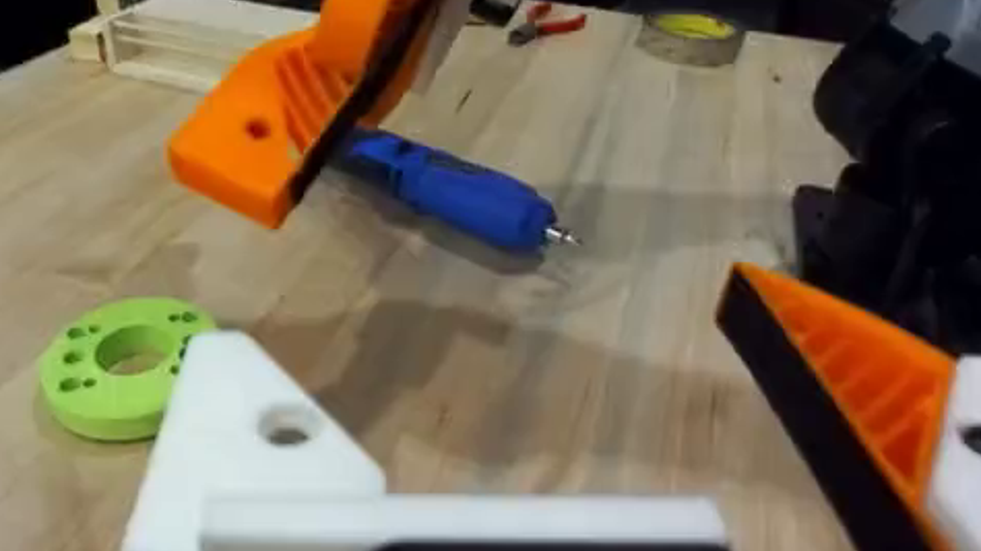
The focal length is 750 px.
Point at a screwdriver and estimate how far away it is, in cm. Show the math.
Location: (453, 190)
Endpoints: (447, 221), (472, 164)
Size in pixels = √((472 − 447)² + (221 − 164)²) = 62 px
Physical size ≈ 4.1 cm
Distance from the camera = focal length × physical size / size in pixels = 750 × 4.1 / 62 = 49.6 cm
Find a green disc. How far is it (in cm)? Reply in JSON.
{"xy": [108, 366], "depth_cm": 38.6}
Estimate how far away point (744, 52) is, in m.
0.81
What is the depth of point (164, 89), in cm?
69.6
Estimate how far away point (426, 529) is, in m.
0.10
